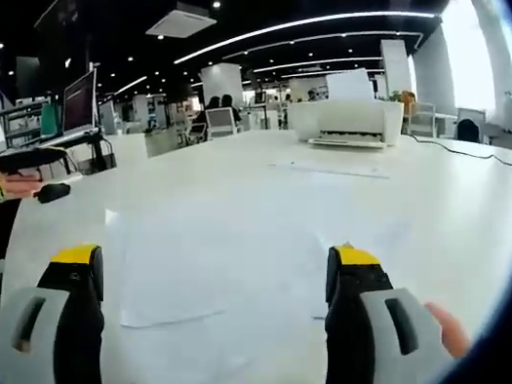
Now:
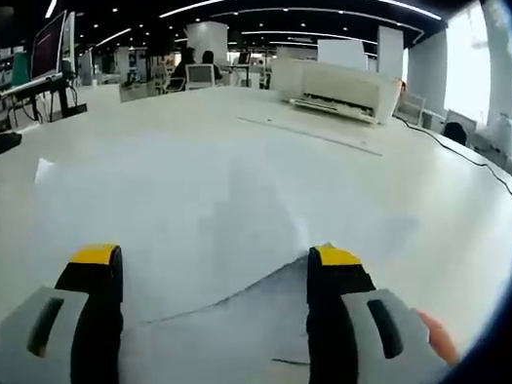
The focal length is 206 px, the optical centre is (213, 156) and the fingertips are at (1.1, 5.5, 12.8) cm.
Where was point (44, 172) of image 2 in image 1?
[110, 221]
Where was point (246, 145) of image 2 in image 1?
[276, 188]
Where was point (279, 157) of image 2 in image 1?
[304, 195]
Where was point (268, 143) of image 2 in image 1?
[294, 184]
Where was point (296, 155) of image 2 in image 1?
[318, 191]
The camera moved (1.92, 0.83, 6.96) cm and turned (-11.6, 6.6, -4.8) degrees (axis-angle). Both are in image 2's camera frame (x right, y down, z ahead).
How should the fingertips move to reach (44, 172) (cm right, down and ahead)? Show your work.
Match in image 1: (110, 221)
Lens distortion: too large to triangulate
Depth ≈ 20.5 cm
Right of the camera ≈ -22.7 cm
Down from the camera ≈ 2.2 cm
From the fingertips = (right, down, depth) - fingertips = (-22.7, 2.2, 20.5) - (1.1, 5.5, 12.8) = (-23.8, -3.3, 7.7) cm
If I closed now, would that point be between the fingertips? no
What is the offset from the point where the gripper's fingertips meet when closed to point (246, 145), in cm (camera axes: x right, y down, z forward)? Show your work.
Match in image 1: (276, 188)
Lens distortion: small
Corrected for the turn = (276, 188) rotated by (11.6, -6.6, 4.8) degrees = (249, 150)
Shift in y = 150 - 145 = 5 px, too small to triangulate
Depth ≈ 28.7 cm
Right of the camera = (x - centre x) × depth / focal length = (246 - 213) × 28.7 / 206 = 4.6 cm
Down from the camera = (y - centre y) × depth / focal length = (145 - 156) × 28.7 / 206 = -1.5 cm
From the fingertips = (right, down, depth) - fingertips = (4.6, -1.5, 28.7) - (1.1, 5.5, 12.8) = (3.5, -7.0, 15.9) cm
If I closed now, would that point be between the fingertips? no
